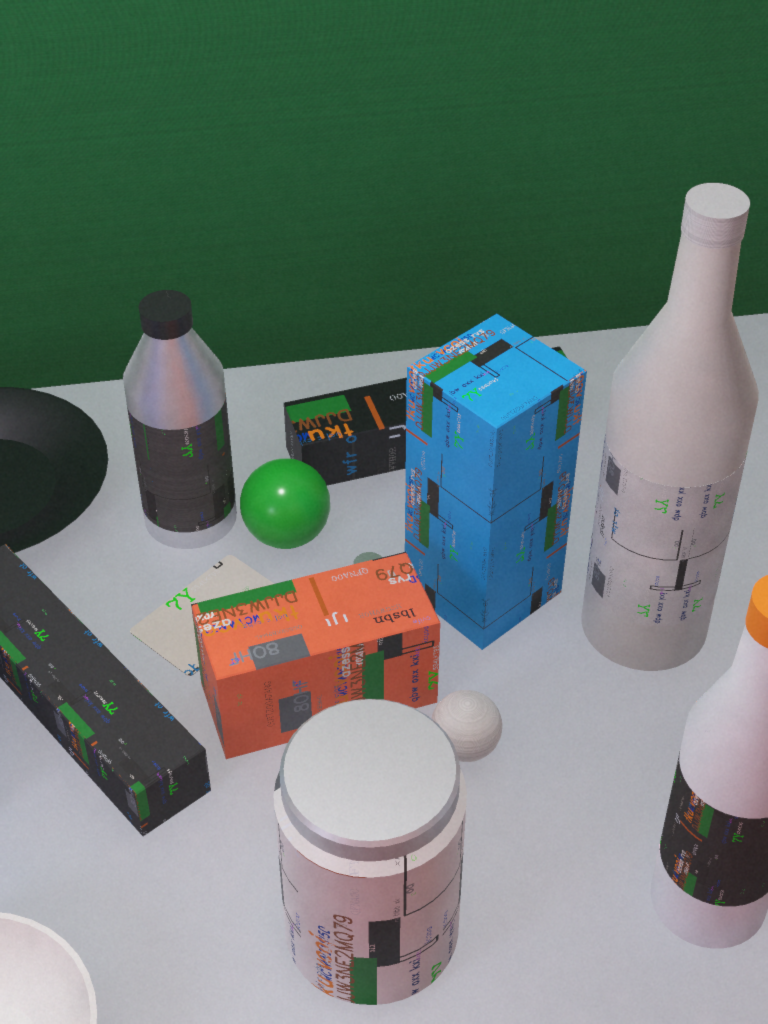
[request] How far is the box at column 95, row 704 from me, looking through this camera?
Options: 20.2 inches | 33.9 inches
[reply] 33.9 inches
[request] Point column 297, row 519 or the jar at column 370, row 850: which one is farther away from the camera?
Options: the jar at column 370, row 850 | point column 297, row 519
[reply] point column 297, row 519
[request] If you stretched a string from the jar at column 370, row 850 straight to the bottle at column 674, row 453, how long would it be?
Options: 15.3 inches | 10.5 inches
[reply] 10.5 inches
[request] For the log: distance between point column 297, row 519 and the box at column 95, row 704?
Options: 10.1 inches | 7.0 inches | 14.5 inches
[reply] 7.0 inches
